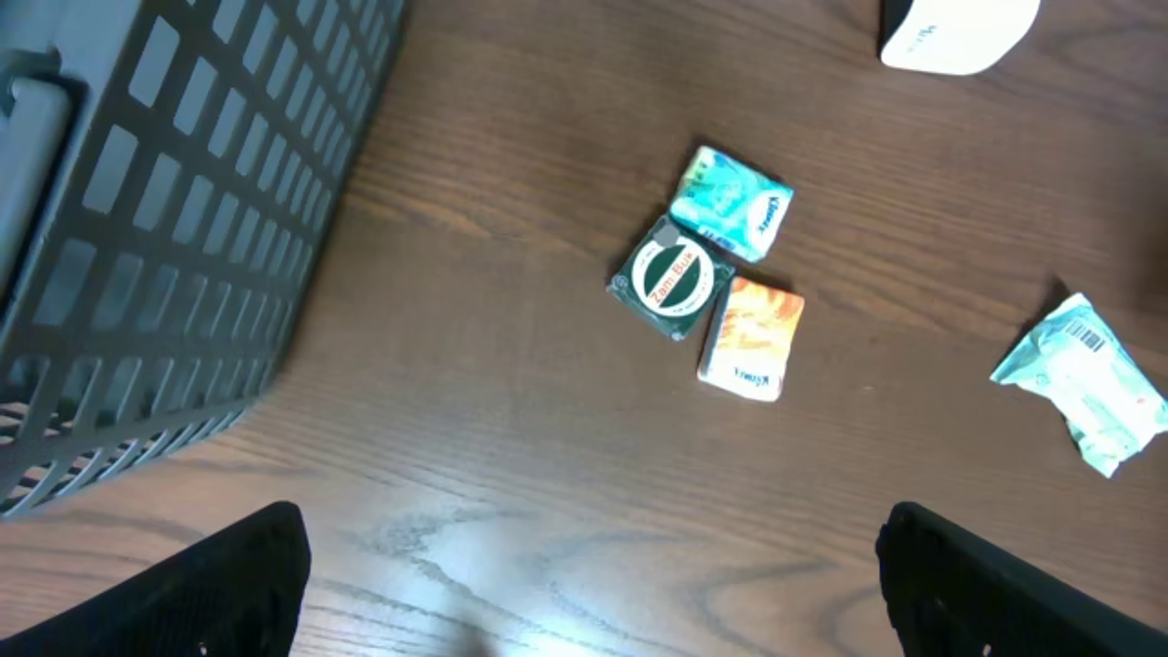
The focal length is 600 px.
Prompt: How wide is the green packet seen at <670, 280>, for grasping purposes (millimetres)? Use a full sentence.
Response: The green packet seen at <670, 280> has a width of 63 mm.

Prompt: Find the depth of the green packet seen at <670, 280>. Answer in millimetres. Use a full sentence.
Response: In this image, the depth of the green packet seen at <670, 280> is roughly 400 mm.

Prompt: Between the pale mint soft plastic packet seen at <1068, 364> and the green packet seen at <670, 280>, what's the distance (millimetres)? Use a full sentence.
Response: The pale mint soft plastic packet seen at <1068, 364> and the green packet seen at <670, 280> are 295 mm apart.

